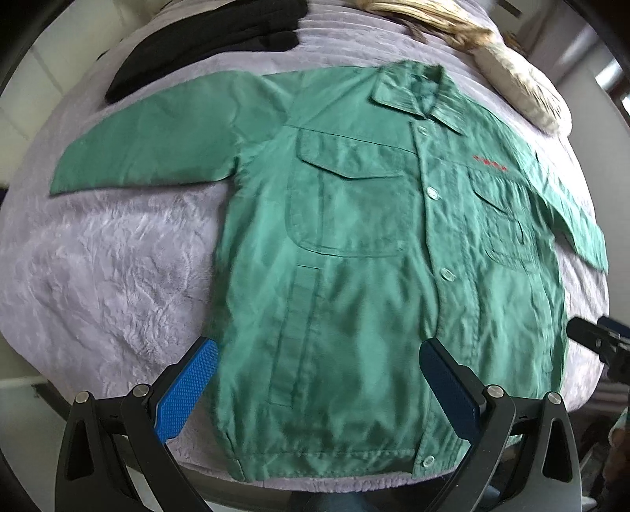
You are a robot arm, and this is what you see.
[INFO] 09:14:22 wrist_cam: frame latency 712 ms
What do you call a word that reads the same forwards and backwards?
A palindrome

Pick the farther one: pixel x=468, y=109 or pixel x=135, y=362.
pixel x=468, y=109

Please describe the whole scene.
A green button-up jacket lies spread out on a pale purple-grey quilted surface. A folded black cloth sits at the upper left, and some cream and tan fabric items are at the upper right. Black gripper jaws reach in from the bottom corners, and part of another gripper shows at the right edge.

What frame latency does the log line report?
712 ms

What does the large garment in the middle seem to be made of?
It seems to be made of woven fabric.

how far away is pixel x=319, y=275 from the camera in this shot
10.0 in

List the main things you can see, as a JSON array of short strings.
["green button-up jacket", "pale purple-grey quilted cover", "folded black cloth", "cream-coloured cushion or bundle", "black gripper jaws"]

